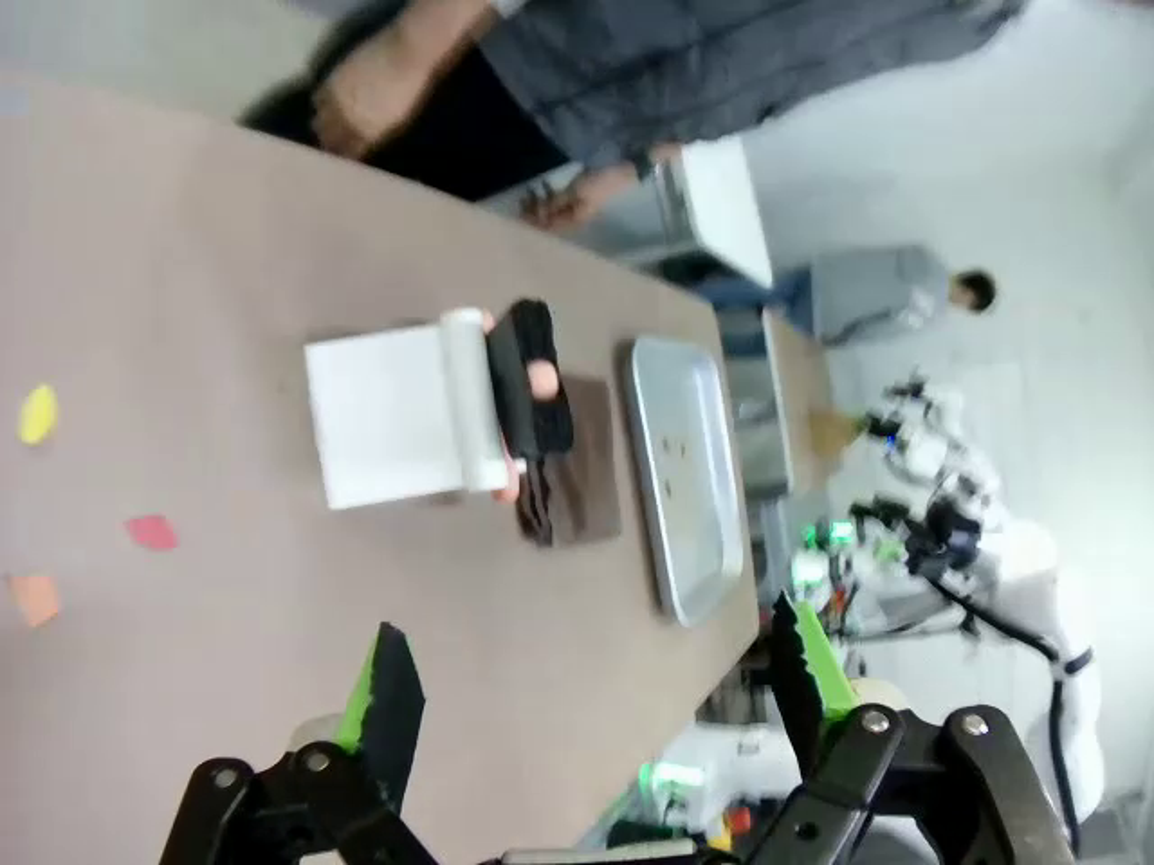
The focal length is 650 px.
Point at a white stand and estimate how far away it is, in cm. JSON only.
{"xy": [406, 426], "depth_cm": 38.2}
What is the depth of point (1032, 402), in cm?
306.4
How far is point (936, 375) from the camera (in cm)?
337.8
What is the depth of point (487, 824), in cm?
45.3
